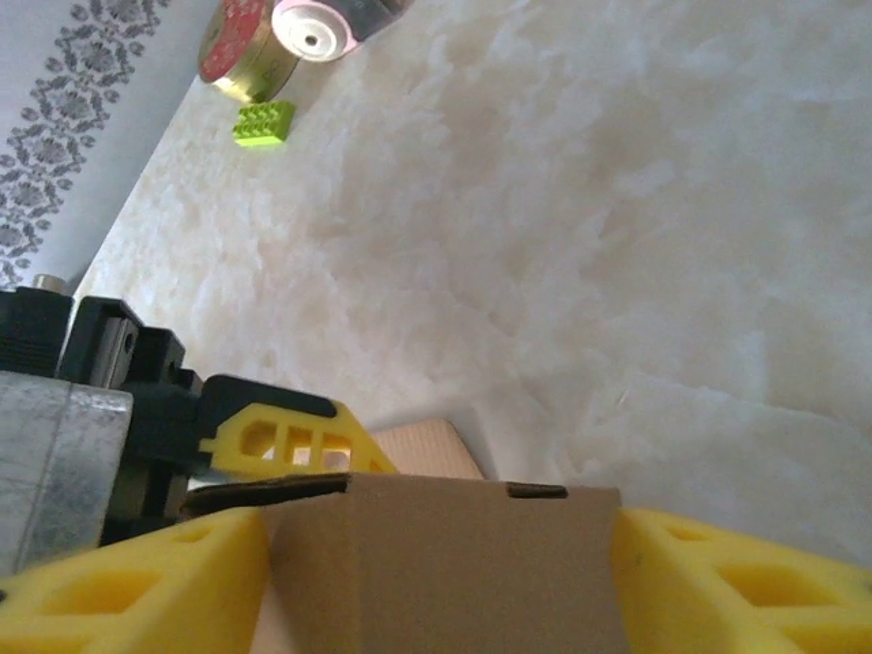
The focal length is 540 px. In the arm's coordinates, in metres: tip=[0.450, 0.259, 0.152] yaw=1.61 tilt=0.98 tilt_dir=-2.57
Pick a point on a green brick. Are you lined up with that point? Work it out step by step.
Green brick: at (262, 123)
Where the gripper would land, going straight down: (439, 535)
Gap right in the image ≈ -0.254 m
Gap up in the image ≈ 0.303 m
Image right, in the arm's axes = (cos(yaw), sin(yaw)) = (cos(1.61), sin(1.61)) = (-0.039, 0.999)
Image up, in the arm's axes = (-sin(yaw), cos(yaw)) = (-0.999, -0.039)
Move = gap right × image right + gap up × image up = -0.254 × (-0.039, 0.999) + 0.303 × (-0.999, -0.039) = (-0.293, -0.266) m
Goal = tip + move = (0.450, 0.259) + (-0.293, -0.266) = (0.157, -0.007) m
Length of the move = √((-0.293)² + (-0.266)²) = 0.396 m
Lined up (within 0.02 m)? 0.396 ≥ 0.02, so no
